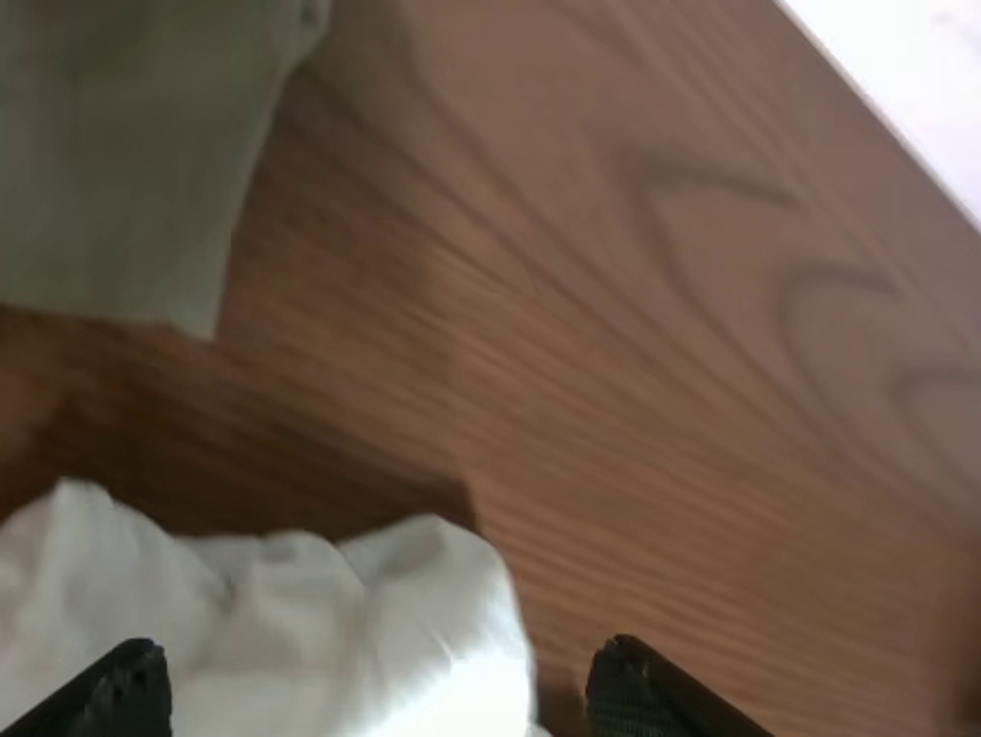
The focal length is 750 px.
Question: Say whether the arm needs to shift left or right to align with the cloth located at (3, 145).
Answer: left

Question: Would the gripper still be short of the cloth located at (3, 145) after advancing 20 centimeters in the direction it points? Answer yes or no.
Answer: No.

